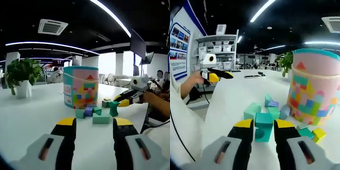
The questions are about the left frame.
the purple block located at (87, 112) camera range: 0.3 m
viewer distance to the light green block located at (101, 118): 0.2 m
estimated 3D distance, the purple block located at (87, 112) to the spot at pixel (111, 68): 5.2 m
